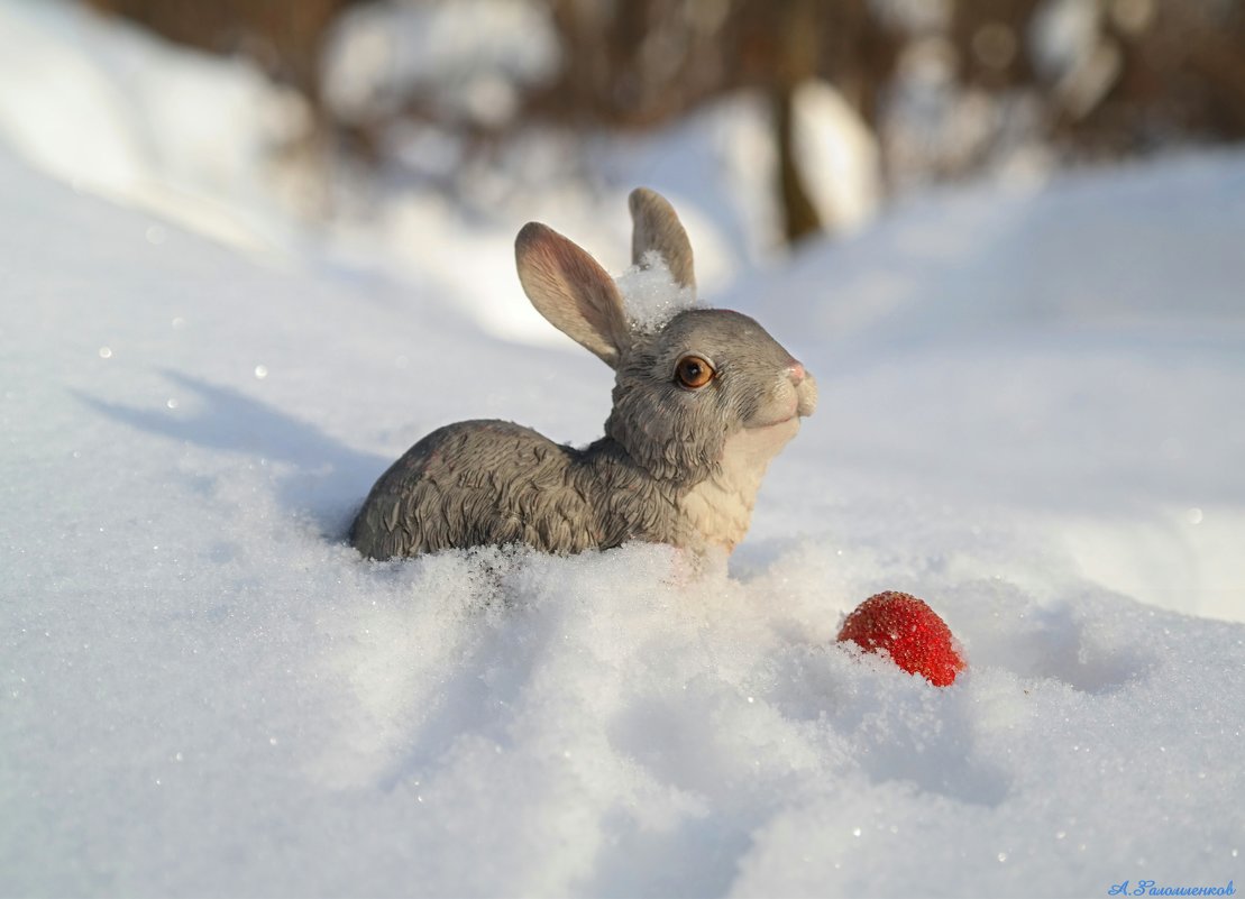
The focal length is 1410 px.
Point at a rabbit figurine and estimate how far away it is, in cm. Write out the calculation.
Location: (646, 446)
Endpoints: (365, 555), (772, 338)
Apparent span = √((772 - 365)² + (555 - 338)²) = 461 px
Actual span ≈ 13.0 cm
Depth = focal length × actual span / apparent span = 1410 × 13.0 / 461 = 39.8 cm
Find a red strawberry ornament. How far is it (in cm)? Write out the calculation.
Location: (905, 635)
Endpoints: (856, 607), (962, 668)
Apparent span = √((962 - 856)² + (668 - 607)²) = 122 px
Actual span ≈ 3.4 cm
Depth = focal length × actual span / apparent span = 1410 × 3.4 / 122 = 39.3 cm
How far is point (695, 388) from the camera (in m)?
0.394
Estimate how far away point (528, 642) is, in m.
0.378
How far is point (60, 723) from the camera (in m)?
0.347
